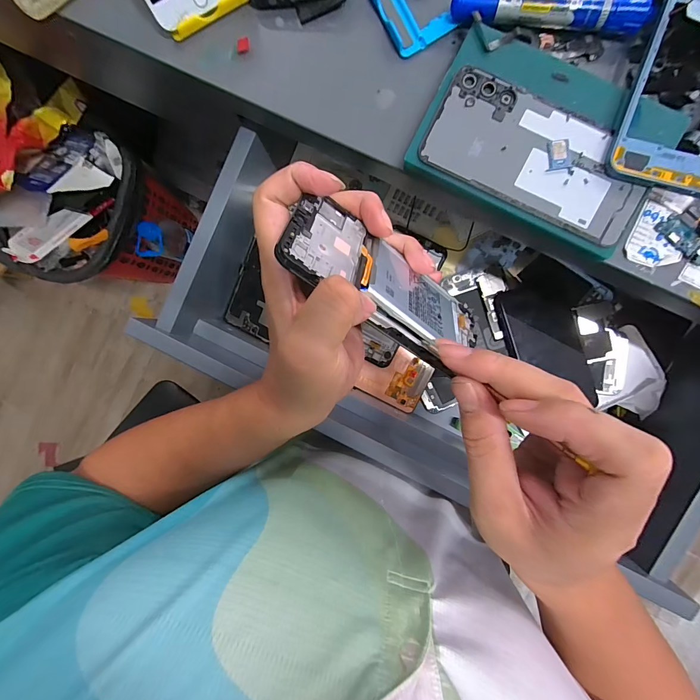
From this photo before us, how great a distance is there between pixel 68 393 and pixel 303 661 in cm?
126.4

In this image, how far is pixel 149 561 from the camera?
7.27 inches

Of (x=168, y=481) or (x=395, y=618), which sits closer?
(x=395, y=618)

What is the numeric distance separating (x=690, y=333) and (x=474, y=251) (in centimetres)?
26.1

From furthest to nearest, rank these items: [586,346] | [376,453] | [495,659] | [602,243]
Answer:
1. [586,346]
2. [376,453]
3. [602,243]
4. [495,659]

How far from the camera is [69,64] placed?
1.996ft

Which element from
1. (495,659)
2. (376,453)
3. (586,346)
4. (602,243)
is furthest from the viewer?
(586,346)

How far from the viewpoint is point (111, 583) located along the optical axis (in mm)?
171

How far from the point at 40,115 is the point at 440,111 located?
0.766 metres

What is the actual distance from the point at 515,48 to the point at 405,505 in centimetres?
35.2

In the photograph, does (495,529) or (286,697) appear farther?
(495,529)

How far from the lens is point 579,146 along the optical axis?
24.7 cm

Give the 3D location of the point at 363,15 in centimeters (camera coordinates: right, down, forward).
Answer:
(1.1, -25.8, 27.1)

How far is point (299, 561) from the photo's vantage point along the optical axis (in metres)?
0.202

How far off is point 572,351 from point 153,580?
0.432m

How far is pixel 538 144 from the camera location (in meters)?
0.250

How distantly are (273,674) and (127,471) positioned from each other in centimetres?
20.1

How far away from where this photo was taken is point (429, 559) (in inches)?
9.46

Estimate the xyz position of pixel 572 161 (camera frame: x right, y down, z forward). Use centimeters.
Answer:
(15.7, -13.3, 24.8)

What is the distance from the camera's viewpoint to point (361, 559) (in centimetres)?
22.1

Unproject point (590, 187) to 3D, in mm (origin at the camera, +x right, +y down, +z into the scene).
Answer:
(171, -115, 249)

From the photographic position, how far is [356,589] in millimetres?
201

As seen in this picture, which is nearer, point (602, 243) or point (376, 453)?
point (602, 243)
